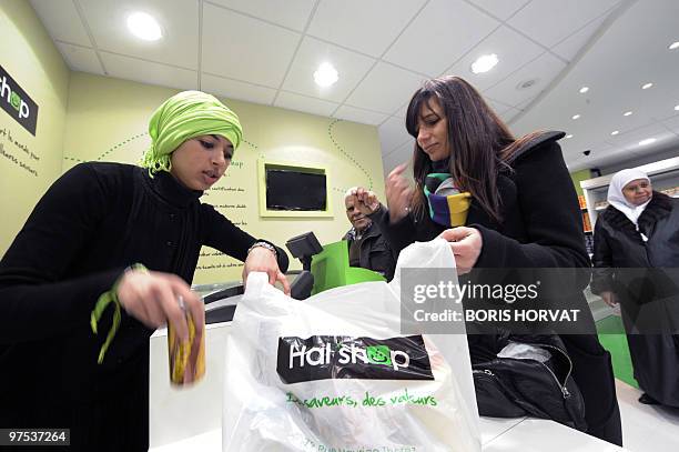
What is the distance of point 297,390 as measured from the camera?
13.2 inches

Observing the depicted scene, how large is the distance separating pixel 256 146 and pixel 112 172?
188 cm

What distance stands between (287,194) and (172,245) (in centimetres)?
180

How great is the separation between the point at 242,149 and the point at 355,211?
173 cm

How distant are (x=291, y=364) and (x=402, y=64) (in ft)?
7.53

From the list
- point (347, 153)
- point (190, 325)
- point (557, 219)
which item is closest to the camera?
point (190, 325)

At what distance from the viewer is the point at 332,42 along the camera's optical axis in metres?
1.84

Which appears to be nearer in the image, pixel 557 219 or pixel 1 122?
pixel 557 219

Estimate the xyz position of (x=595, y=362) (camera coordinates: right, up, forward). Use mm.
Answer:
(496, -265, 558)

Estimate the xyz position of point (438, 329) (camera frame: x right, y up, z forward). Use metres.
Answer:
(0.14, -0.14, 0.40)

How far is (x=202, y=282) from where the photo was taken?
2033 mm

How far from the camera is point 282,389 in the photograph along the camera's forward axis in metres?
0.34

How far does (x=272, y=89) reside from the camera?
2256 millimetres

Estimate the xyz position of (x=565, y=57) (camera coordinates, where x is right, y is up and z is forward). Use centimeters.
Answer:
(179, 134, 228)

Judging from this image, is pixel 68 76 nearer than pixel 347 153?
Yes

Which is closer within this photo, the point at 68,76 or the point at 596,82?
the point at 68,76

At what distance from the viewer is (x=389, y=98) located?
2520mm

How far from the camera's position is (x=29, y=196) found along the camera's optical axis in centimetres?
146

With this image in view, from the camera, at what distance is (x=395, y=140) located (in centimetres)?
333

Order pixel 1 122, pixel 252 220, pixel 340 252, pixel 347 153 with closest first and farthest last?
pixel 340 252, pixel 1 122, pixel 252 220, pixel 347 153

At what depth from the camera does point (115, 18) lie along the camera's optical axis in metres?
1.55

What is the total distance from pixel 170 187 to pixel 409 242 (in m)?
0.60

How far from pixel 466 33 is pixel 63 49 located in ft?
8.25
